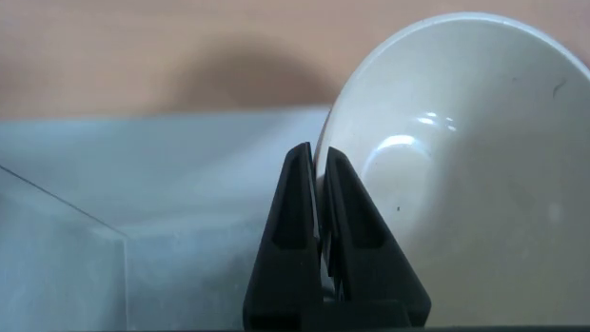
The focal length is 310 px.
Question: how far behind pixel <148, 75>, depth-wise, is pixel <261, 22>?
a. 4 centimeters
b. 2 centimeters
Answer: a.

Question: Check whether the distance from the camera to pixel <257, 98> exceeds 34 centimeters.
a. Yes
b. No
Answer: b.

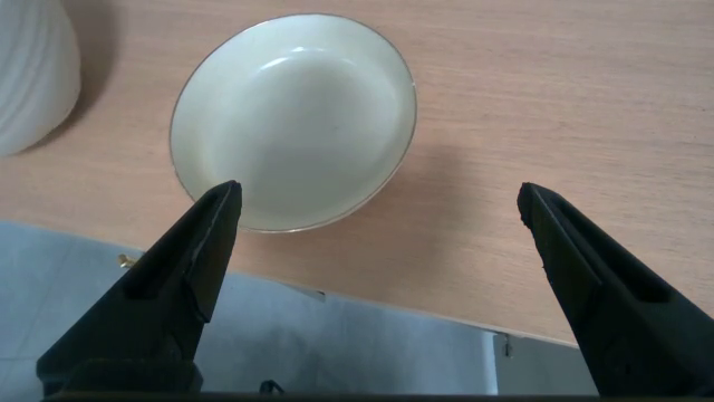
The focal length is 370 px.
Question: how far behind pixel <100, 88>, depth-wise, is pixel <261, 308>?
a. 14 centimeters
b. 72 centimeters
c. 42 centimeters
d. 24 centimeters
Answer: b.

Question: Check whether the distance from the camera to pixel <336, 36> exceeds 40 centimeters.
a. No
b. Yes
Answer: a.

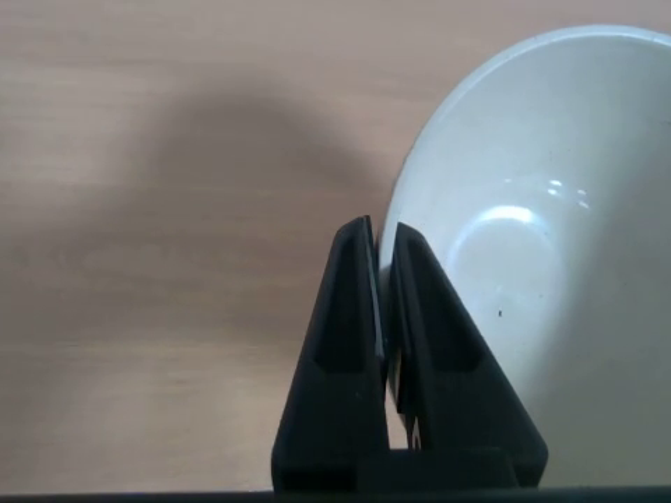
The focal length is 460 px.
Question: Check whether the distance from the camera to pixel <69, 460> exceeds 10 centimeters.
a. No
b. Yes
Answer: b.

